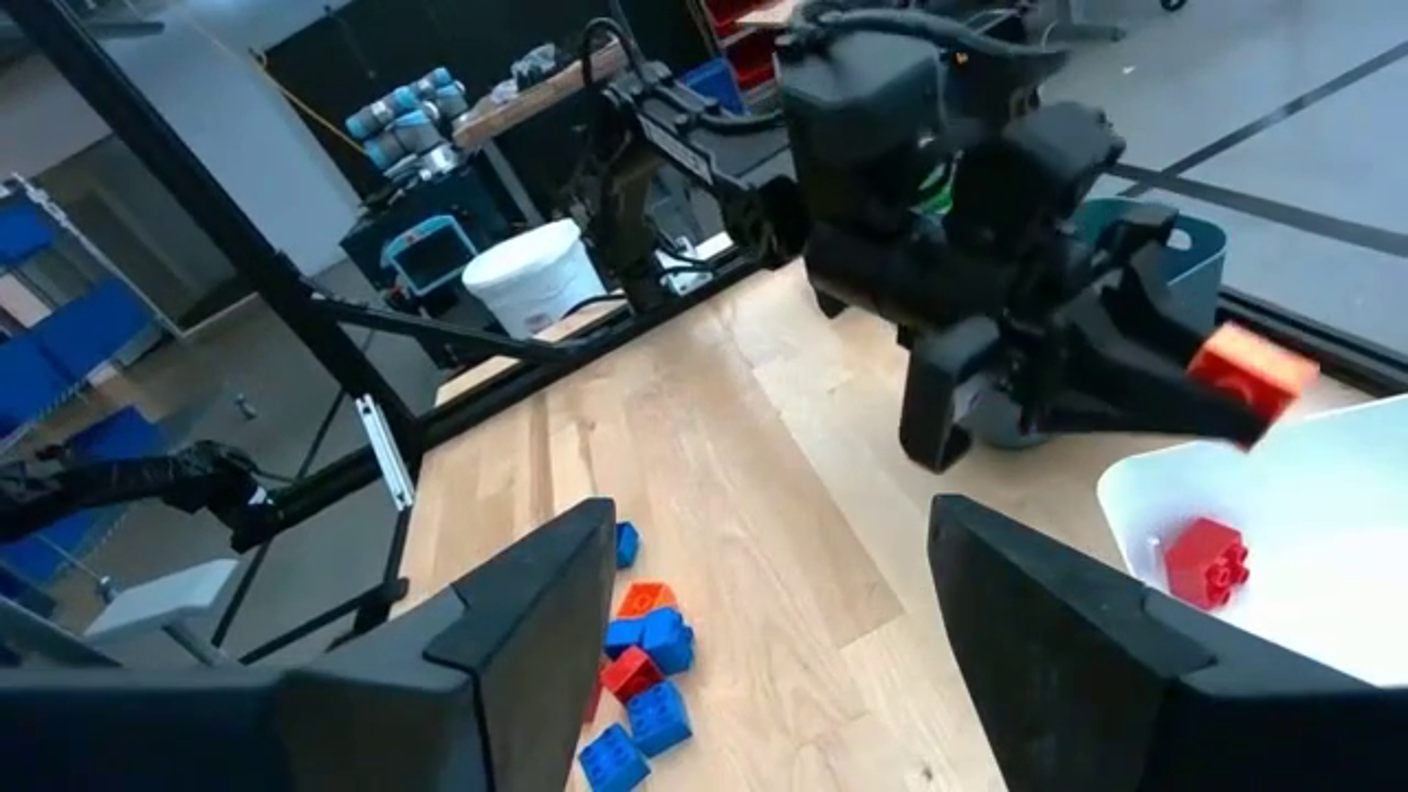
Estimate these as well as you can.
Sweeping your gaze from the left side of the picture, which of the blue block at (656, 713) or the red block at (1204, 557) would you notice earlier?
the blue block
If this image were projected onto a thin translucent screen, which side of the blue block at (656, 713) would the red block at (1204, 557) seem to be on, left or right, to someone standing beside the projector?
right
